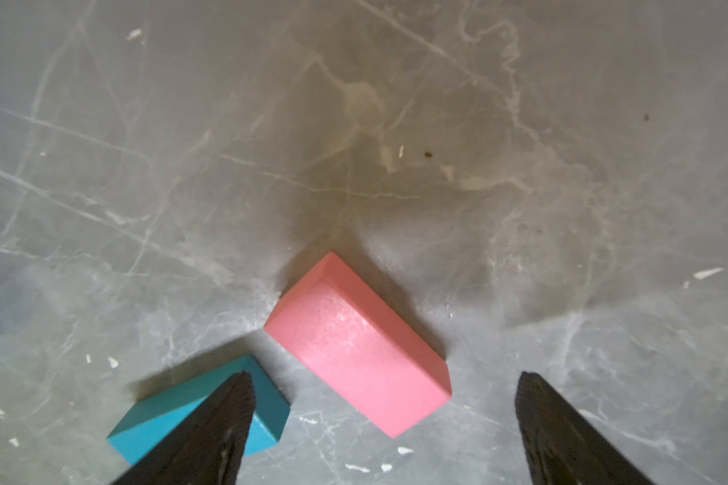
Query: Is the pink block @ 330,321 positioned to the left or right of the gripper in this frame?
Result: Left.
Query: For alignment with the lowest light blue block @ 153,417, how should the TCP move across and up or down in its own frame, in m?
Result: 0.082 m to the left, then 0.023 m down.
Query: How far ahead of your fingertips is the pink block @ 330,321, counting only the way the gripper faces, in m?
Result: 0.008 m.
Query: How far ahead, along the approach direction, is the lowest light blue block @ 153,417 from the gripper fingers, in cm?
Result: 0.6 cm.
